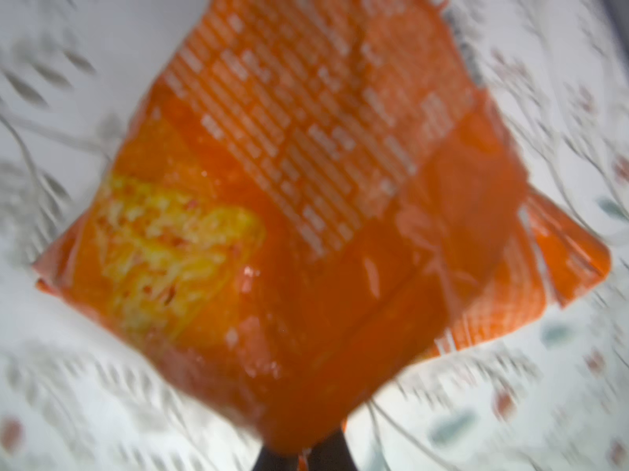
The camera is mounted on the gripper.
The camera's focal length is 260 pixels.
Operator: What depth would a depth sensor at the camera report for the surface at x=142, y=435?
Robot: Maybe 9.2 cm.
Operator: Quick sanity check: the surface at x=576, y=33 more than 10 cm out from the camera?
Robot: yes
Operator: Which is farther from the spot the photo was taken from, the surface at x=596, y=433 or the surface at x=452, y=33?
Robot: I'd go with the surface at x=596, y=433.
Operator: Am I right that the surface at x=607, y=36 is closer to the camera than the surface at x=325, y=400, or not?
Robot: no
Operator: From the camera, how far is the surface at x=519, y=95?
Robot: Close to 13.5 cm.
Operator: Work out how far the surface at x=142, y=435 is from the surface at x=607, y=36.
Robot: Roughly 28.6 cm in a straight line.
